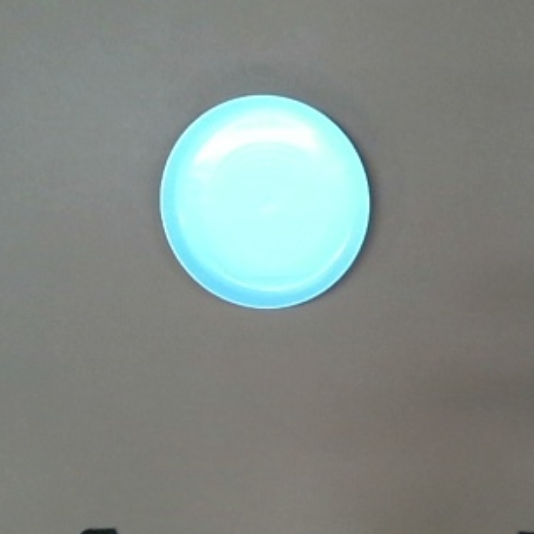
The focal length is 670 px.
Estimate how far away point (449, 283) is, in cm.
61.7
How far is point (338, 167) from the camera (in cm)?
59.3
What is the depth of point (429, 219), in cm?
60.7
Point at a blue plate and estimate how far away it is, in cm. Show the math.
Location: (264, 200)
Edge pixels: (264, 96), (264, 309)
Size in the image = 309 − 96 = 213 px
Real size ≈ 18.8 cm
Distance from the camera = focal length × real size ÷ size in the image = 670 × 18.8 ÷ 213 = 59.1 cm
